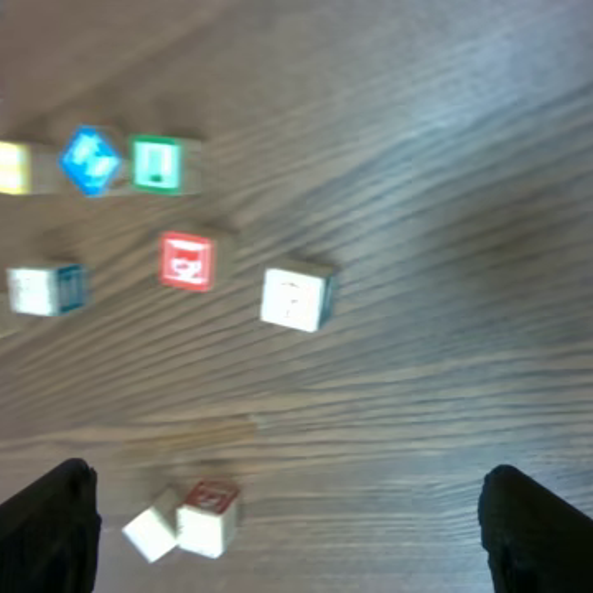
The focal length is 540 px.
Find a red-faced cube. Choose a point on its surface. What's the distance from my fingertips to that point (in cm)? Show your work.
Where the fingertips would meet: pixel (300, 490), depth ≈ 9.5 cm
Red-faced cube: pixel (210, 511), depth ≈ 33.7 cm
Ahead = object depth - fingertip depth = 33.7 - 9.5 = 24.2 cm
Right of the fingertips ≈ -5.8 cm
Down from the fingertips ≈ 10.3 cm
Straight-line distance = √(ahead² + right² + down²) = √(24.2² + (-5.8)² + 10.3²) = 26.9 cm
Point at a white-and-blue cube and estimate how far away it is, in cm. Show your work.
Location: (48, 285)
Edge pixels: (47, 264), (47, 315)
Size in pixels = 315 - 264 = 51 px
Real size ≈ 3.3 cm
Depth = focal length × real size / size in pixels = 540 × 3.3 / 51 = 34.9 cm
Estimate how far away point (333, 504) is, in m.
0.339
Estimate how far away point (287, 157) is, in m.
0.295
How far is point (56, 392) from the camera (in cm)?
39.4
